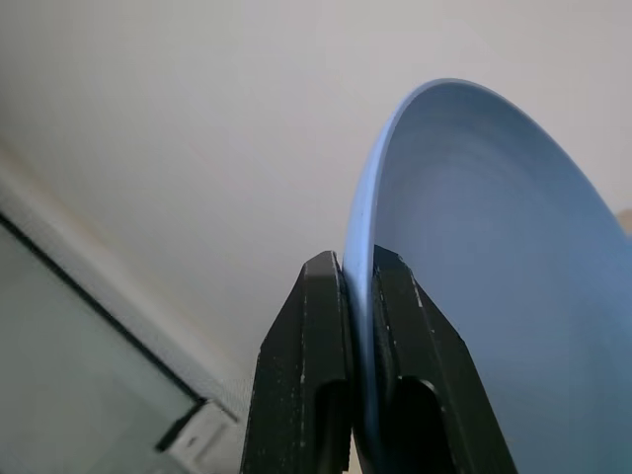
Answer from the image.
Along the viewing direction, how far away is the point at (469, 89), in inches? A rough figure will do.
The depth of the point at (469, 89) is 6 in.
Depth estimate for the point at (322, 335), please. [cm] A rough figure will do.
From the lens, the point at (322, 335) is about 7 cm away.
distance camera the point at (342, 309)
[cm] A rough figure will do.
From the viewpoint of this photo, the point at (342, 309) is 7 cm away.
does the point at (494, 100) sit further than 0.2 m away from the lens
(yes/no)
no
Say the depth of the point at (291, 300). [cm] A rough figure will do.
From the lens, the point at (291, 300) is about 7 cm away.
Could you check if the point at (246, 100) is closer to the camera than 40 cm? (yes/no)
no
